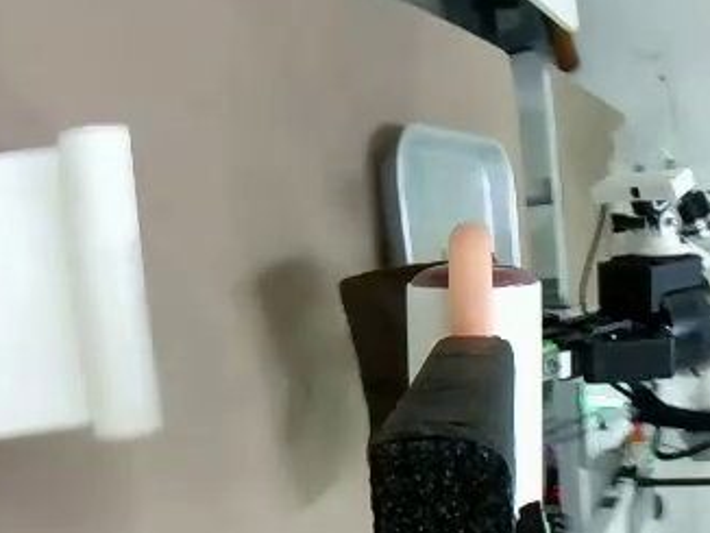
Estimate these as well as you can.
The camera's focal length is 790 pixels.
Input: Camera distance of the surface at (x=109, y=283), in cm? Digits only.
Output: 26
Input: For this image, determine the depth of the surface at (x=591, y=62). Report lengths in cm. Digits only.
Output: 372
Input: Guess how far the surface at (x=316, y=155) is from the lens. Report lengths in cm. Digits only.
Output: 56
Input: Ranking the surface at (x=133, y=48) and the surface at (x=57, y=192) by distance from the camera, which comes out farther?
Output: surface at (x=133, y=48)
Input: For this image, is the camera closer to the surface at (x=238, y=203) or not, when compared with the surface at (x=362, y=72)? True or false?
Output: true
